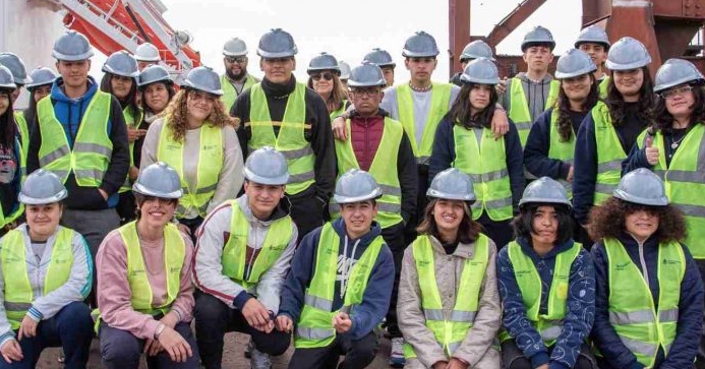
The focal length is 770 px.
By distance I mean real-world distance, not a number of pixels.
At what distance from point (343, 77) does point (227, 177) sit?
14.0ft

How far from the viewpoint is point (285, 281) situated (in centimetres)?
453

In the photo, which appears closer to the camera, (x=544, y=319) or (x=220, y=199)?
(x=544, y=319)

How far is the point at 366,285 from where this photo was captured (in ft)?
14.6

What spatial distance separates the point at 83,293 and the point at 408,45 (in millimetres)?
2750

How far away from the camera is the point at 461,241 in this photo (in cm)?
441

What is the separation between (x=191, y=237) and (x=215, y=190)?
13.4 inches

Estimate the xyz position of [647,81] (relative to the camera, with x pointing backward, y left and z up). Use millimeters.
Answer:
(-4754, -1814, 631)

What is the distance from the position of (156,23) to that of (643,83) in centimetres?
2138

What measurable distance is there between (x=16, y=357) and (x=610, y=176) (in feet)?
11.9

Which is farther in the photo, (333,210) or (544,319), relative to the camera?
(333,210)

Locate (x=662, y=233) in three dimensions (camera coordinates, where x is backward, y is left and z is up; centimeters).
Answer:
(-412, -166, -26)

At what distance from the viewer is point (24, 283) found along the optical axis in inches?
172

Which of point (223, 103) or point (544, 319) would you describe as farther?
point (223, 103)

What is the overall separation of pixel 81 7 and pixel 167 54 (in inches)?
114

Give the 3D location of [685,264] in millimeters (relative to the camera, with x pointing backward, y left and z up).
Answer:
(-4091, -1764, -427)

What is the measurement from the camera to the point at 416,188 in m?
5.27

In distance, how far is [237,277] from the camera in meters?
4.57

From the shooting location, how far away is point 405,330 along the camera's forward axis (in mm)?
4300

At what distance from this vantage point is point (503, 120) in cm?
503

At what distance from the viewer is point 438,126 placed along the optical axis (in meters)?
5.18
